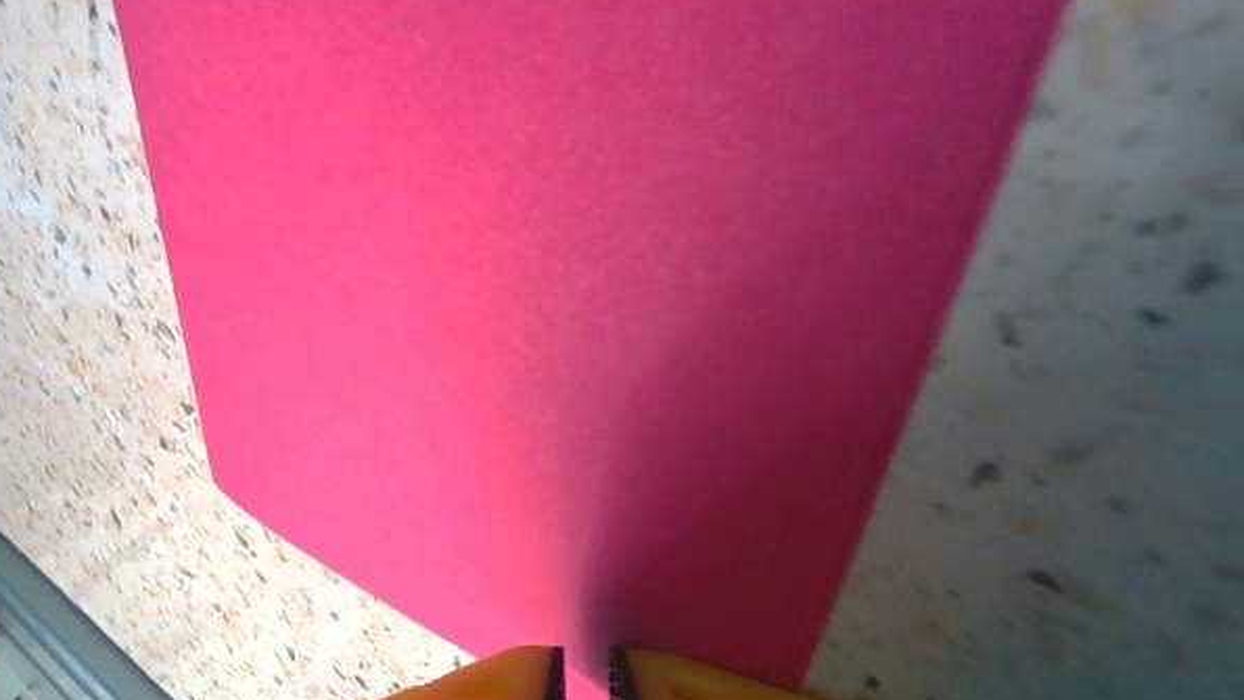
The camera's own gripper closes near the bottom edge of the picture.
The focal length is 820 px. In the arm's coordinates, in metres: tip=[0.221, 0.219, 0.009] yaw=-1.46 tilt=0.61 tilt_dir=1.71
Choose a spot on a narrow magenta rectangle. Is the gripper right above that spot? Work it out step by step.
Narrow magenta rectangle: at (576, 228)
Going straight down, the gripper lands at: (605, 670)
Error right in the picture ≈ -0.002 m
Error up in the picture ≈ 0.053 m
Picture right, in the arm's axes = (cos(yaw), sin(yaw)) = (cos(-1.46), sin(-1.46)) = (0.111, -0.994)
Picture up, in the arm's axes = (-sin(yaw), cos(yaw)) = (0.994, 0.111)
Move = error right · picture right + error up · picture up = -0.002 · (0.111, -0.994) + 0.053 · (0.994, 0.111) = (0.052, 0.008) m
New position = tip + move = (0.221, 0.219) + (0.052, 0.008) = (0.273, 0.227) m
Length of the move = √(0.052² + 0.008²) = 0.053 m
Lined up (within 0.02 m)? 0.053 ≥ 0.02, so no
